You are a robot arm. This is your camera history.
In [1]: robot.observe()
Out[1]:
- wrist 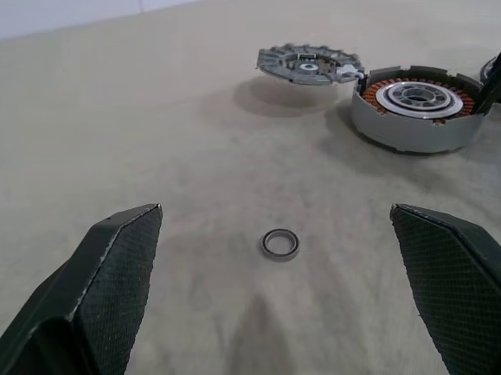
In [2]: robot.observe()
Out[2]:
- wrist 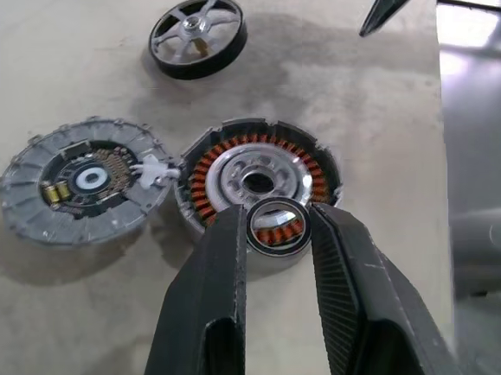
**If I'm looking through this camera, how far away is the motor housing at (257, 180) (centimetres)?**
20 cm

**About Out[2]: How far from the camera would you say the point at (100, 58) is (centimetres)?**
30 cm

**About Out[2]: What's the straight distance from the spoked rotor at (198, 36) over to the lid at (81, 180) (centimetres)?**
16 cm

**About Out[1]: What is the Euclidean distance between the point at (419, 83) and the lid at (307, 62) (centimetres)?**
10 cm

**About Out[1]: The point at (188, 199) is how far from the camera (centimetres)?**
22 cm

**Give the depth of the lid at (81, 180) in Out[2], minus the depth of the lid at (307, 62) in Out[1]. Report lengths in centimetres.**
-12 cm

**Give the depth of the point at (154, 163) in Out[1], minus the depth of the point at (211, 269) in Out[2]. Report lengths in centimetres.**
18 cm

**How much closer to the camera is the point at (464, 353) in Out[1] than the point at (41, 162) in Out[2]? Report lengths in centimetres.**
12 cm

